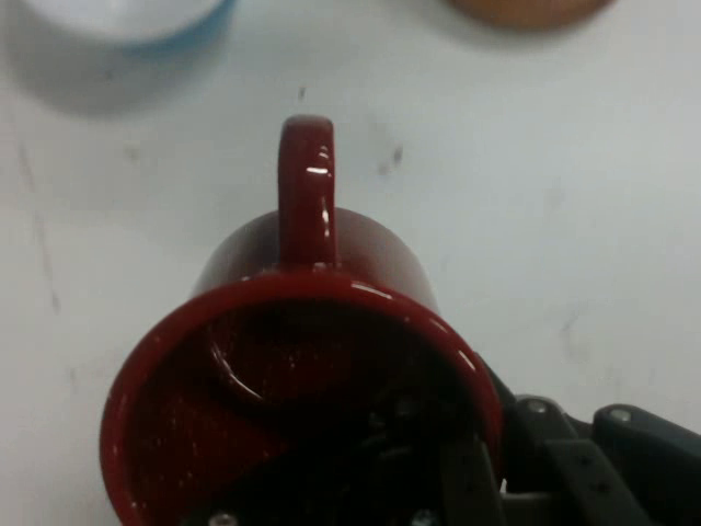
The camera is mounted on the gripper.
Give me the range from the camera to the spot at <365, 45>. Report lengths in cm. 40.6cm.
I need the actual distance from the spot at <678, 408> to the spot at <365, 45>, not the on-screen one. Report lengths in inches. 11.0in.
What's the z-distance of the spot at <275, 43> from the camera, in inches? 16.1in.
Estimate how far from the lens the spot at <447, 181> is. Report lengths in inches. 15.5in.
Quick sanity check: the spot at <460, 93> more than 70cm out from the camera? Nope.
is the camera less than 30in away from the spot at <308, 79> Yep.
